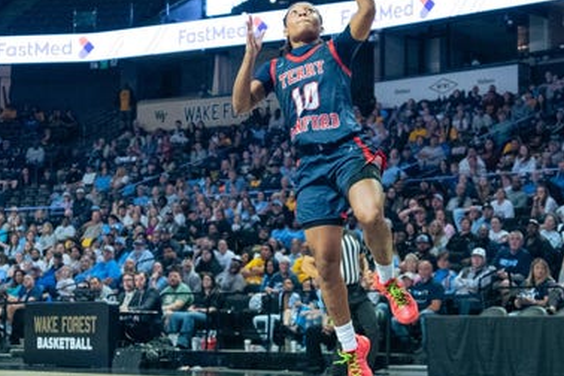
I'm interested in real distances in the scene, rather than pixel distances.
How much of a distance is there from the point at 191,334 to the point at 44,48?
60.0ft

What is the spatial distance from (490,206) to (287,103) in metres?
11.0

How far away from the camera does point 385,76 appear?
3079 cm

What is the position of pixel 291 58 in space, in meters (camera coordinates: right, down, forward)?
(0.06, -0.81, 7.77)

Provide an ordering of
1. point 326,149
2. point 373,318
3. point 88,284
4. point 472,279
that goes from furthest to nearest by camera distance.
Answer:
point 88,284, point 472,279, point 373,318, point 326,149

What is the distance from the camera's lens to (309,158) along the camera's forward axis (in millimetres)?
7703

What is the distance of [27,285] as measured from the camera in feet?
68.4

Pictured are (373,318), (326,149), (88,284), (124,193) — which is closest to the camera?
(326,149)

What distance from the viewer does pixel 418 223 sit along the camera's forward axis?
18.0m

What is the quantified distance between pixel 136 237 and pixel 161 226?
1407mm

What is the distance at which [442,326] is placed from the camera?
43.6 feet

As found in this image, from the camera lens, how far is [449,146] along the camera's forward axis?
22.6 metres

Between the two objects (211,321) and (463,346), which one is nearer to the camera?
(463,346)

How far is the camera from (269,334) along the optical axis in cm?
1592

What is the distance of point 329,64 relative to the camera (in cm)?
762

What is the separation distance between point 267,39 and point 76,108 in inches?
417

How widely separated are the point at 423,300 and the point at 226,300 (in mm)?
3308

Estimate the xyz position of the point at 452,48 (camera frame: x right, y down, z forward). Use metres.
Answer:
(4.25, -3.47, 30.76)

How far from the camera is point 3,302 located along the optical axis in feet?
65.0

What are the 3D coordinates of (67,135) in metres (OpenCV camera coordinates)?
(-5.95, -1.48, 34.72)

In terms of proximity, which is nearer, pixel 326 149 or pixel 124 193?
pixel 326 149

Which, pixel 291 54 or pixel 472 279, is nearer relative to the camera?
pixel 291 54

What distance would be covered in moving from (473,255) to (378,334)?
8.03ft
